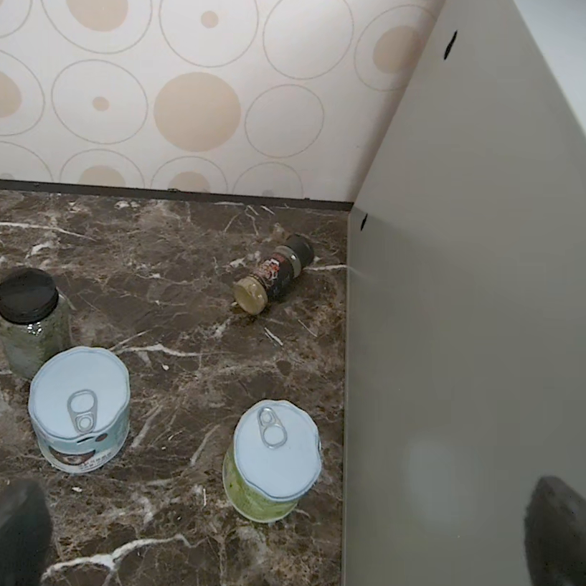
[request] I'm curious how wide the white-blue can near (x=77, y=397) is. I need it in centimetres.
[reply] 7.3 centimetres
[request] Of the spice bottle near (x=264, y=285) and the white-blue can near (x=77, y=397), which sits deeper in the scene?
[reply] the spice bottle
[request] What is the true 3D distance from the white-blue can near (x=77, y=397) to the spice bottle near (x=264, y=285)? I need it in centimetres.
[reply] 21.3 centimetres
